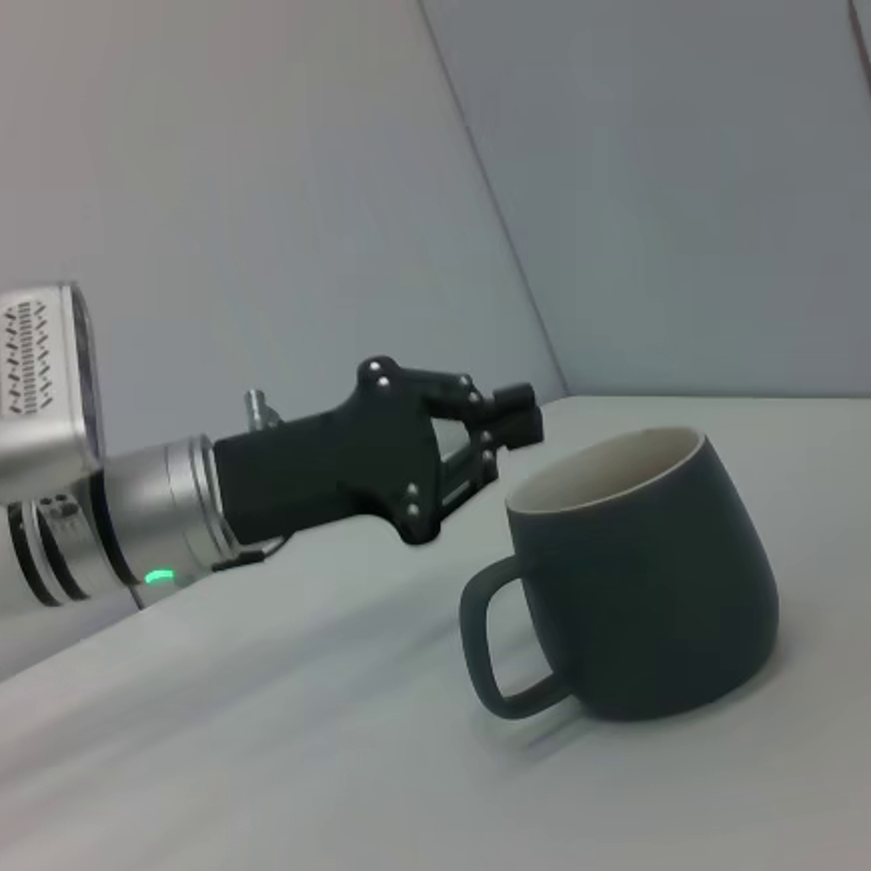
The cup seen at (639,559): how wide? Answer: It measures about 12.1 centimeters.
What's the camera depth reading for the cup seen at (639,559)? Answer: About 44.1 centimeters.
